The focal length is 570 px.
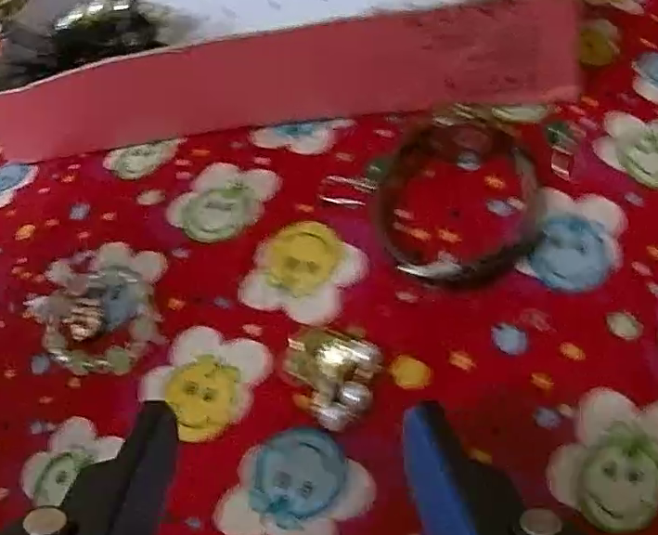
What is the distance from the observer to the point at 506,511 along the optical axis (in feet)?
0.266

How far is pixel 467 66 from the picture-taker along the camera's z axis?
0.631ft

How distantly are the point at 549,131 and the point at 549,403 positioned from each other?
0.337 ft

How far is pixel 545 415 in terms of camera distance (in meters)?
0.141

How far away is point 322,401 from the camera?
0.154m

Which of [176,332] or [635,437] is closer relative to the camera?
[635,437]

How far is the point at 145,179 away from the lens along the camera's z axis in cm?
22.7

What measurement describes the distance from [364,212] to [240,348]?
0.062 m

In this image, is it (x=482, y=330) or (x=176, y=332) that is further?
(x=176, y=332)

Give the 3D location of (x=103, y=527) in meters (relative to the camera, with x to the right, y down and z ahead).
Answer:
(-0.033, 0.039, 0.073)

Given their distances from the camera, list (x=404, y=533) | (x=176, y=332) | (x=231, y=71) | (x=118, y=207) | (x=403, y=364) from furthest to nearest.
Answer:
(x=118, y=207)
(x=231, y=71)
(x=176, y=332)
(x=403, y=364)
(x=404, y=533)

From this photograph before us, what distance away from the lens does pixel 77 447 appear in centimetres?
16.3

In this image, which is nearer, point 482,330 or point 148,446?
point 148,446

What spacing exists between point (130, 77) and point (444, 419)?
175mm

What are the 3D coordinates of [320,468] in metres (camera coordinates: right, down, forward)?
(-0.002, 0.054, 0.146)

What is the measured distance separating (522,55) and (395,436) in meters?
0.137

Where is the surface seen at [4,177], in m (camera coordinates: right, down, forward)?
(-0.169, -0.047, 0.260)

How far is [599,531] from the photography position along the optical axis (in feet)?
0.391

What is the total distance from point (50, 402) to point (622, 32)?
0.923 ft

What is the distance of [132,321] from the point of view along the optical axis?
188 millimetres

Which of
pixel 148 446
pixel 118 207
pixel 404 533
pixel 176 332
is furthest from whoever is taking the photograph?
pixel 118 207

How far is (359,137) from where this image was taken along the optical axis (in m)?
0.214

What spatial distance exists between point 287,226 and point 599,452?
0.408ft
